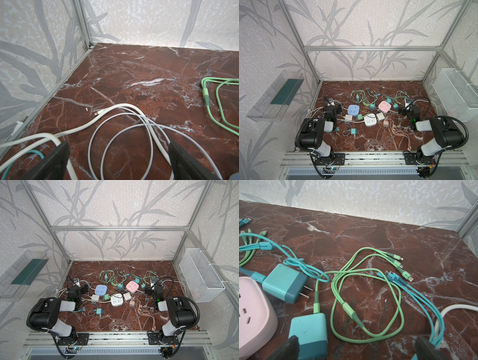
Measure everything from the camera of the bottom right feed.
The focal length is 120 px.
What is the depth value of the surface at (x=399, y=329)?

Looks like 166 mm.

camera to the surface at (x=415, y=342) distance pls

About 92 mm.

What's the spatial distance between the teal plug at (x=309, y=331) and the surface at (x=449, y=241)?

About 414 mm, straight-line.

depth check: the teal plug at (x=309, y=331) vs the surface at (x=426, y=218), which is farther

The farther one is the surface at (x=426, y=218).

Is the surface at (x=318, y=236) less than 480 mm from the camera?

Yes

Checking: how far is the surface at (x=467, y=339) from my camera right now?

Approximately 172 mm.

